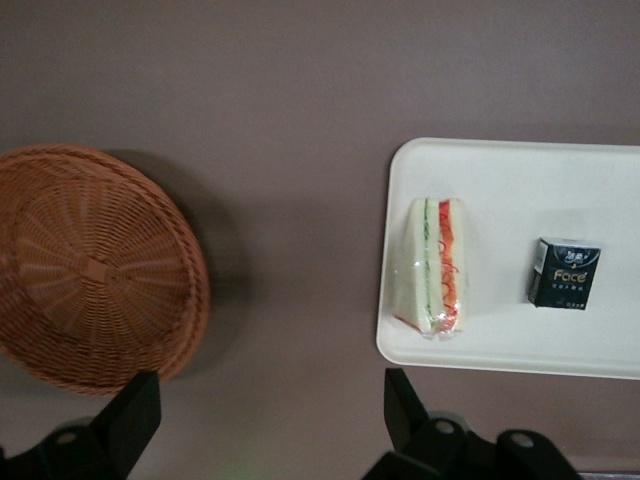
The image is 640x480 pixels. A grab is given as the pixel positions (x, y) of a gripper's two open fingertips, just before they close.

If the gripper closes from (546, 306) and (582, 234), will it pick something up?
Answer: Yes

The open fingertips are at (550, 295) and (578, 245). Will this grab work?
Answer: No

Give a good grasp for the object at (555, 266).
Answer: [[511, 293], [593, 294]]

